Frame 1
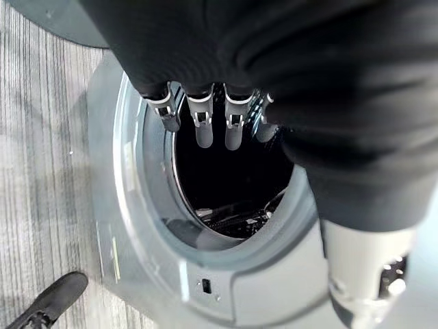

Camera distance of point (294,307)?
~20.0 cm.
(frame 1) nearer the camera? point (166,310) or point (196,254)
Point (196,254).
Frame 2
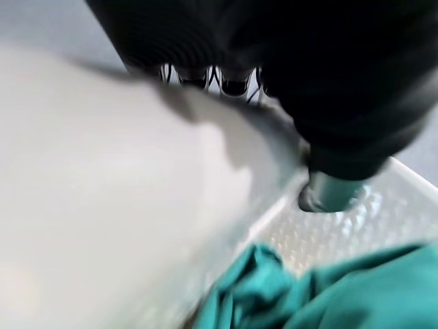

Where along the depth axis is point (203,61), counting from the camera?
~6.8 cm.
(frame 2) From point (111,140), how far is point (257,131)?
~6.4 cm.
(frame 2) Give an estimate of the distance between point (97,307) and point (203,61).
~8.5 cm.
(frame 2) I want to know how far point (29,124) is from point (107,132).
~2.4 cm.
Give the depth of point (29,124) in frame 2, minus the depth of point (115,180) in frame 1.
-32.4 cm.
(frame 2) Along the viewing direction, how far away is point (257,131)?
~10.3 cm.
